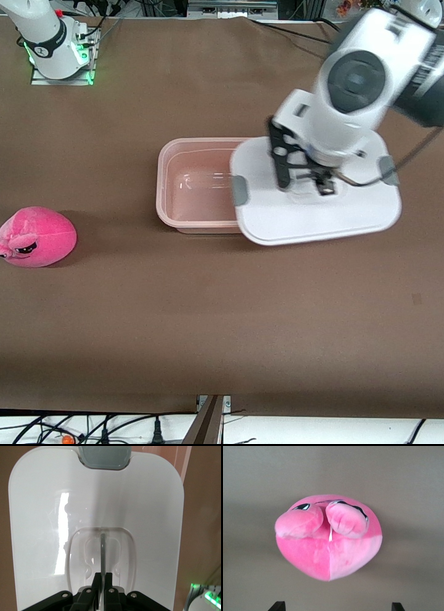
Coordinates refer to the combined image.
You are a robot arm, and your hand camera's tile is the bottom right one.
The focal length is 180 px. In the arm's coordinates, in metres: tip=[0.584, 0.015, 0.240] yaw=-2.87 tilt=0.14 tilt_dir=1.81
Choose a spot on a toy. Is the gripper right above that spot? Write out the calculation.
Toy: at (327, 538)
Going straight down, the gripper lands at: (344, 563)
Error right in the picture ≈ -0.022 m
Error up in the picture ≈ 0.041 m
Picture right, in the arm's axes = (cos(yaw), sin(yaw)) = (cos(-2.87), sin(-2.87)) = (-0.963, -0.268)
Picture up, in the arm's axes = (-sin(yaw), cos(yaw)) = (0.268, -0.963)
Move = error right · picture right + error up · picture up = -0.022 · (-0.963, -0.268) + 0.041 · (0.268, -0.963) = (0.032, -0.034) m
Goal = tip + move = (0.584, 0.015) + (0.032, -0.034) = (0.616, -0.019) m
Distance to move = √(0.032² + (-0.034)²) = 0.047 m
Lined up (within 0.02 m)? 0.047 ≥ 0.02, so no
